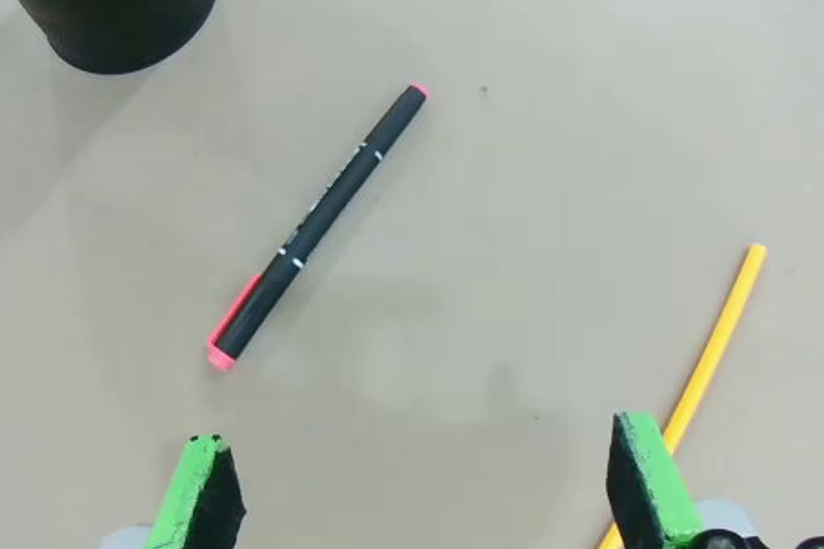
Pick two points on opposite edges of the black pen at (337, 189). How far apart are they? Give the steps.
Real size ≈ 13.0 cm
Opposite edges: (212, 363), (413, 86)
Size in the image = √((413 - 212)² + (363 - 86)²) = 342 px
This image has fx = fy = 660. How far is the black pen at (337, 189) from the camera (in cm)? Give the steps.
Distance = focal length × real size / size in the image = 660 × 13.0 / 342 = 25.1 cm
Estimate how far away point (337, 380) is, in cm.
24.4
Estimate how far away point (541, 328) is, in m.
0.256
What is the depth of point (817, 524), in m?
0.266
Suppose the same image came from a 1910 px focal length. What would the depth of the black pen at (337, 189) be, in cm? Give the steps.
Distance = focal length × real size / size in the image = 1910 × 13.0 / 342 = 72.6 cm
